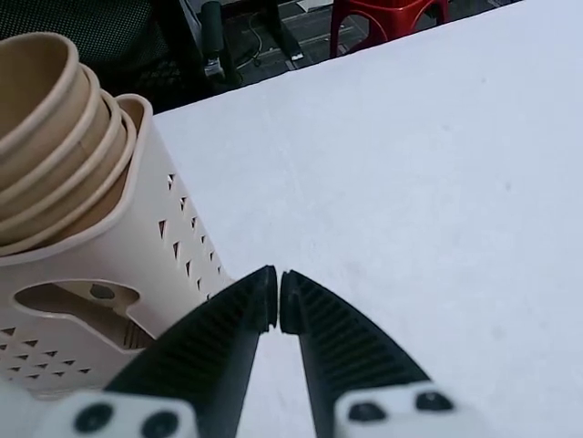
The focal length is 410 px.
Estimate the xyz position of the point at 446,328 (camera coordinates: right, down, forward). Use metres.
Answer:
(0.098, 0.071, 0.253)

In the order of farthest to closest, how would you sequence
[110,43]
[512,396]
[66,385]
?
[110,43] → [66,385] → [512,396]

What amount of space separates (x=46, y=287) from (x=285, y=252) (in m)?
0.158

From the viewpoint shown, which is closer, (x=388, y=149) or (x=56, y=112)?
(x=56, y=112)

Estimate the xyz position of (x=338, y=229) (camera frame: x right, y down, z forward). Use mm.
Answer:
(39, 12, 309)

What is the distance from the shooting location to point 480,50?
1.332 feet

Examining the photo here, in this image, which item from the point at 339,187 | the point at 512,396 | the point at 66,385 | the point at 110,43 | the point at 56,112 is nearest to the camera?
the point at 56,112

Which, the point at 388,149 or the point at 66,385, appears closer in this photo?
the point at 66,385

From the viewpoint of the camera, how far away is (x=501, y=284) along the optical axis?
0.868 ft

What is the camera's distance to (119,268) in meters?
0.156

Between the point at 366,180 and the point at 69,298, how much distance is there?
0.227 m

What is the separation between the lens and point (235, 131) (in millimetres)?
399

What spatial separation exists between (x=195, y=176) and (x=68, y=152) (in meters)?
0.244

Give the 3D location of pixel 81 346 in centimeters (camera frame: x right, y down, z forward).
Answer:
(-10.8, 7.0, 21.8)

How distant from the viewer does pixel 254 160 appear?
0.371 metres

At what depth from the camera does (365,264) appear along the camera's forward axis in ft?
0.943

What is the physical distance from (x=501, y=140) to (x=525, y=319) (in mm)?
153

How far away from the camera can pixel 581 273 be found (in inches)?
10.25

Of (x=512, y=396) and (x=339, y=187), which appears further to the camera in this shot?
(x=339, y=187)

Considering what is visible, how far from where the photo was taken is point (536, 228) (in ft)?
0.931

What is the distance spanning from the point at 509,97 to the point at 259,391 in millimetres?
317

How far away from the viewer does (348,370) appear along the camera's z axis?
0.090 meters

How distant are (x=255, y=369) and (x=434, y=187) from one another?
0.187 meters
